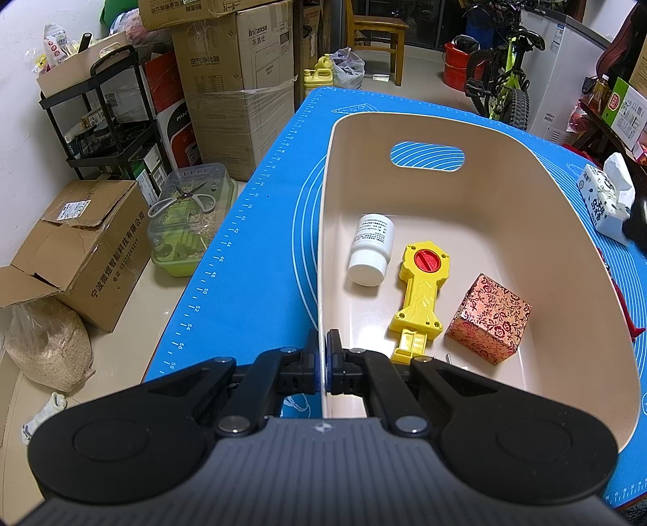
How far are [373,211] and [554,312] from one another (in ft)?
0.70

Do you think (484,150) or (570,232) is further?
(484,150)

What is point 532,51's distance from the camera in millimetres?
1002

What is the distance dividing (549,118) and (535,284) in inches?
57.64

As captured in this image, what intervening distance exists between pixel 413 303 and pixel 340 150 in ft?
0.48

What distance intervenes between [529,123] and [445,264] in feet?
5.00

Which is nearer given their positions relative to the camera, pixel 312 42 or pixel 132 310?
pixel 132 310

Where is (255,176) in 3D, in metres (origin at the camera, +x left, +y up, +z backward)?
(0.090, 0.115, -0.381)

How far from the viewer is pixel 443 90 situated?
171.9 cm

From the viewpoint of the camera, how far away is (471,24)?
1550 mm

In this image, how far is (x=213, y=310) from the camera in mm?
265

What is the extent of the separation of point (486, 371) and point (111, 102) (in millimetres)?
1224

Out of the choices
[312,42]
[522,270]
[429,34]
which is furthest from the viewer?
[429,34]

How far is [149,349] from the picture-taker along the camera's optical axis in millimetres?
685

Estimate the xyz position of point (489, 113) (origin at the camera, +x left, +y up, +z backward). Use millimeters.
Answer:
(-596, 542, -872)

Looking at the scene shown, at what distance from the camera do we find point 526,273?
0.824ft

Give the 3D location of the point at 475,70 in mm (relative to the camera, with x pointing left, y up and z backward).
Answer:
(-951, 1214, -1431)

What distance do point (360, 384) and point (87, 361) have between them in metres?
0.88

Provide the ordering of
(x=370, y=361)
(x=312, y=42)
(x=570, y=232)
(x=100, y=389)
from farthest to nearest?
1. (x=312, y=42)
2. (x=100, y=389)
3. (x=570, y=232)
4. (x=370, y=361)

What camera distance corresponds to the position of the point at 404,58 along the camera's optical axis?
2157 mm

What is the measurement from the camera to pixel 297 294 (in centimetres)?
27.7

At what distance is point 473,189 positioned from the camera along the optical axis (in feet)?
0.99

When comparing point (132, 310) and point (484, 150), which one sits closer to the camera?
point (484, 150)
